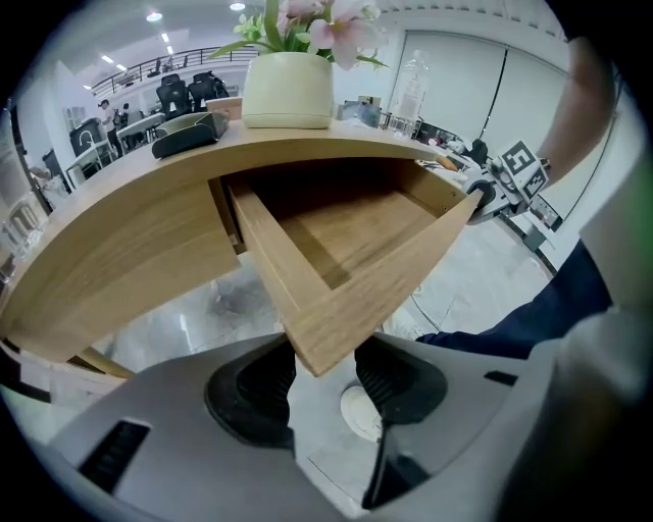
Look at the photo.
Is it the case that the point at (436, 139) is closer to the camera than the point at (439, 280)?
No
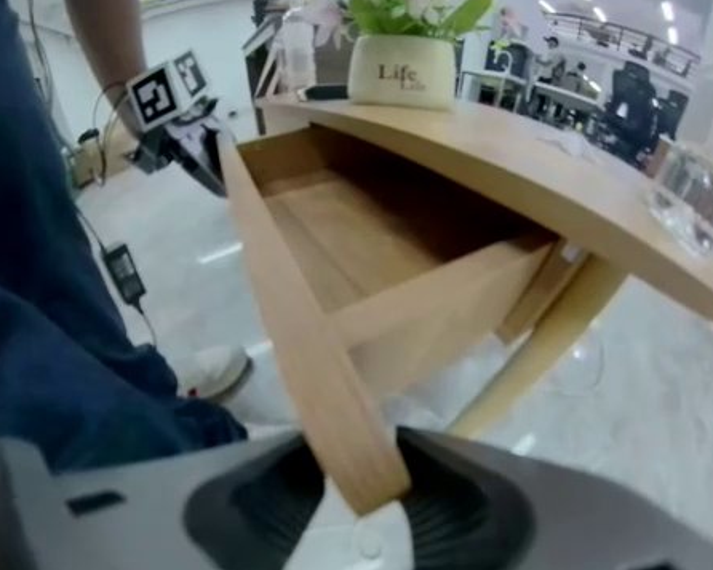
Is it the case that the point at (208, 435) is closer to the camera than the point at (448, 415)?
Yes
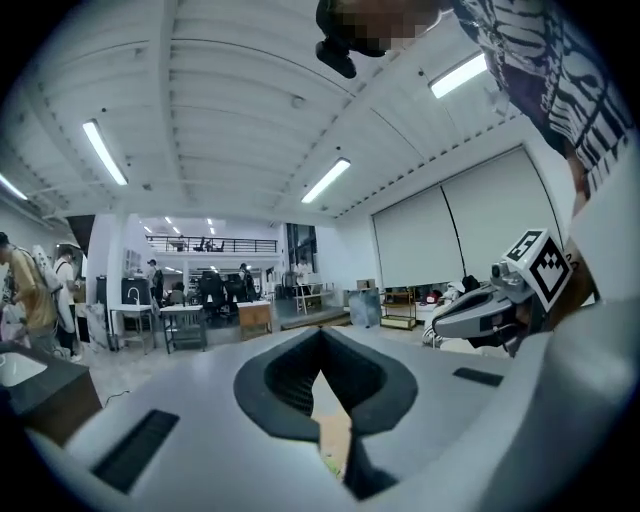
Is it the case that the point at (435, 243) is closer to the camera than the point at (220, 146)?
No
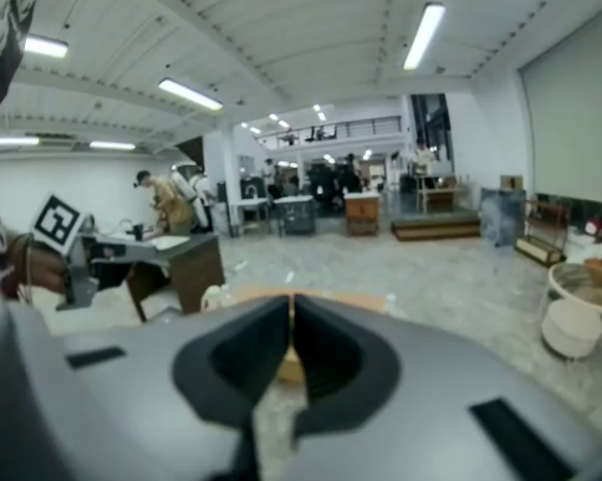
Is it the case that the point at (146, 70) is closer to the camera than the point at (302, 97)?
Yes
